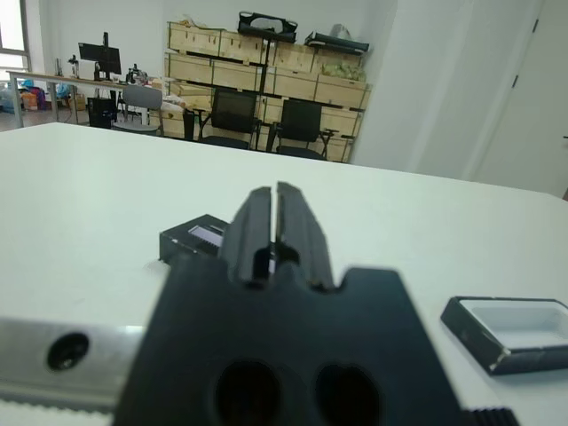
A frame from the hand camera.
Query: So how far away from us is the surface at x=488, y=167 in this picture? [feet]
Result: approx. 7.0 feet
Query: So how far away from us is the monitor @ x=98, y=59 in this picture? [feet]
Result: approx. 7.9 feet
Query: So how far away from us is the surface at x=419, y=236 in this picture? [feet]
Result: approx. 1.1 feet
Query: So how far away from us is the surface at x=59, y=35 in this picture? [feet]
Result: approx. 9.1 feet
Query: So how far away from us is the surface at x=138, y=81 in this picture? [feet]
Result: approx. 8.1 feet
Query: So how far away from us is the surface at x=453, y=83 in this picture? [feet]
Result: approx. 6.9 feet
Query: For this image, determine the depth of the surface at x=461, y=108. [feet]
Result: approx. 7.1 feet
